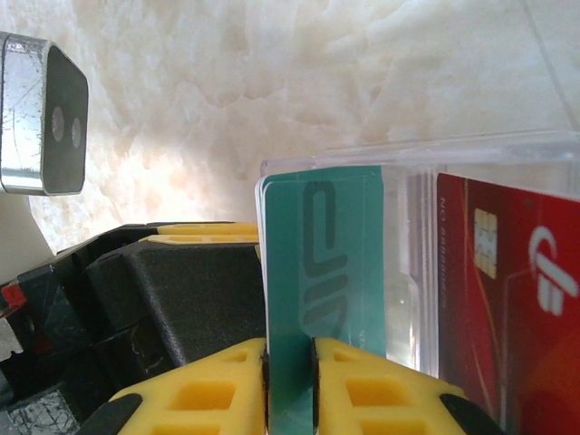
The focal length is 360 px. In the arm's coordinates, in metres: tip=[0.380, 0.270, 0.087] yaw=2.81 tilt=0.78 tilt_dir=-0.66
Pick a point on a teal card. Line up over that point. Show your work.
Teal card: pixel (331, 255)
Where the gripper would land: (292, 356)
Offset right in the picture ≈ 0.002 m
Offset up in the picture ≈ 0.025 m
Picture right, in the arm's axes = (cos(yaw), sin(yaw)) = (cos(2.81), sin(2.81)) = (-0.946, 0.326)
Picture up, in the arm's axes = (-sin(yaw), cos(yaw)) = (-0.326, -0.946)
Move = offset right * picture right + offset up * picture up = 0.002 * (-0.946, 0.326) + 0.025 * (-0.326, -0.946) = (-0.010, -0.023) m
Goal = tip + move = (0.380, 0.270) + (-0.010, -0.023) = (0.370, 0.247) m
Distance to move = sqrt((-0.010)^2 + (-0.023)^2) = 0.025 m
Lined up before the move (within 0.02 m)? 0.025 >= 0.02, so no
